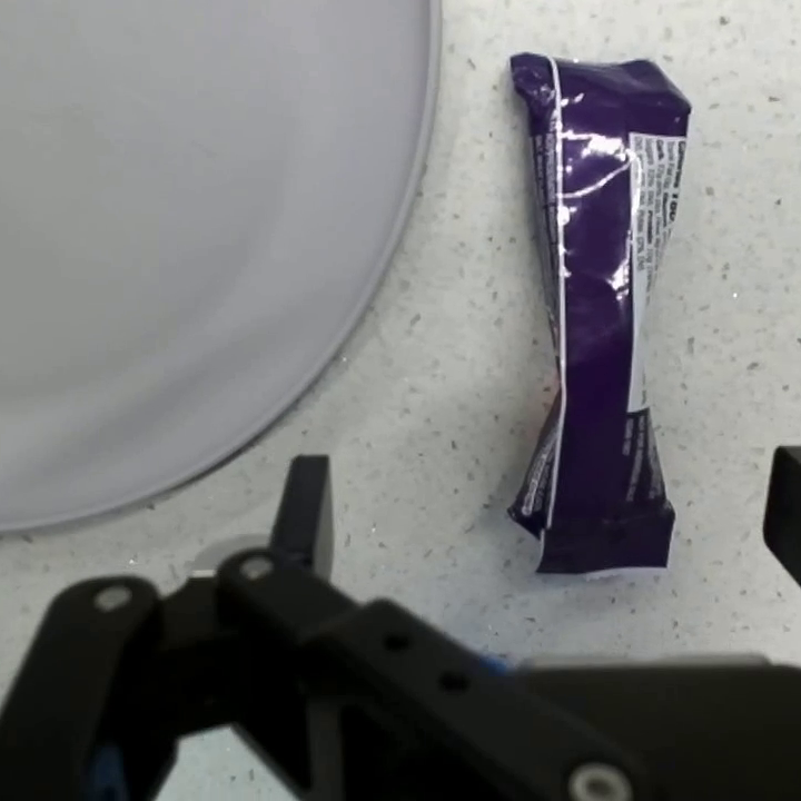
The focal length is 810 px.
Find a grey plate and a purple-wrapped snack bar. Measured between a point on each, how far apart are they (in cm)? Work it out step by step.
Grey plate: at (41, 207), depth ≈ 21.6 cm
Purple-wrapped snack bar: at (610, 109), depth ≈ 20.1 cm
Gap in the image plane ≈ 14.9 cm
Depth gap = 21.6 - 20.1 = 1.5 cm
Total distance = √(gap in the image plane² + depth gap²) = √(14.9² + 1.5²) = 15.0 cm
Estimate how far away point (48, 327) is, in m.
0.226
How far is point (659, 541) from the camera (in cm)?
23.4
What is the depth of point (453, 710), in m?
0.078
